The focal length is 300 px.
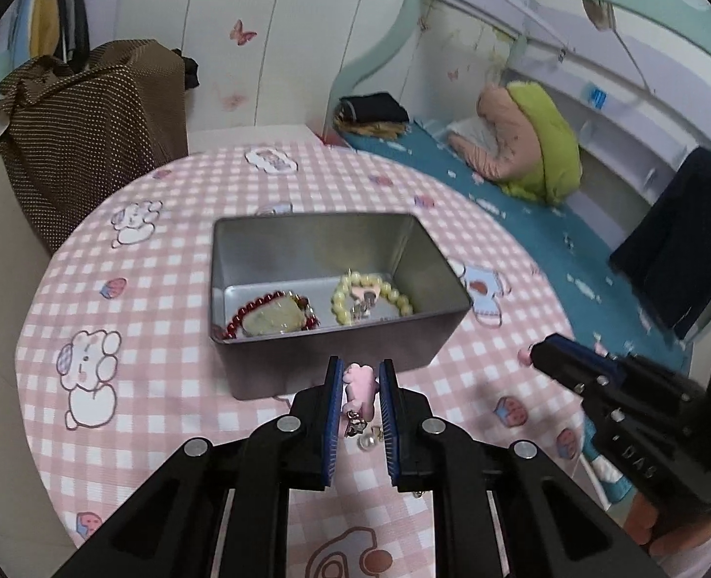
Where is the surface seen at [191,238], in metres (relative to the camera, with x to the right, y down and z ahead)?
(-0.154, -0.047, 0.250)

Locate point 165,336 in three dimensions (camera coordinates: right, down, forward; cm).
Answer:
(-13.5, 3.3, 18.1)

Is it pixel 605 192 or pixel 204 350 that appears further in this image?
pixel 605 192

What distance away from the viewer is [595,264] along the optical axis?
102.0 cm

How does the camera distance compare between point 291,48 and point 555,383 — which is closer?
point 555,383

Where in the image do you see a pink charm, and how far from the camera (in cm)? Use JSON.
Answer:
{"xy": [359, 383], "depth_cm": 12.5}

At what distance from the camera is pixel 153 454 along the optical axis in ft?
0.417

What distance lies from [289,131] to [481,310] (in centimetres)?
136.5

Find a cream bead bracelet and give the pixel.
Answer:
(390, 292)

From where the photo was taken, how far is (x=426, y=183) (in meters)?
0.420

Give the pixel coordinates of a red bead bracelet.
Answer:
[249, 308]

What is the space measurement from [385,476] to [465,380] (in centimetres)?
9.5

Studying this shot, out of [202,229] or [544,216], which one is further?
[544,216]

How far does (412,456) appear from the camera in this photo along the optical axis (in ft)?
0.230

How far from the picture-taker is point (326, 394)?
0.093m

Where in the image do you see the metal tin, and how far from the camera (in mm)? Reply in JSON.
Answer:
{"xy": [294, 363], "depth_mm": 149}

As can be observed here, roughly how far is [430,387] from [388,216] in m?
0.126

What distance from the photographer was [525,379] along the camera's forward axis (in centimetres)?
21.7

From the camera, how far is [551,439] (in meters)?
0.180

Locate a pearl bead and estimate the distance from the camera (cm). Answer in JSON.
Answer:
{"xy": [366, 443], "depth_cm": 16.5}

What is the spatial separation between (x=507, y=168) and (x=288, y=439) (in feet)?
4.729

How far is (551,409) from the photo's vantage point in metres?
0.199
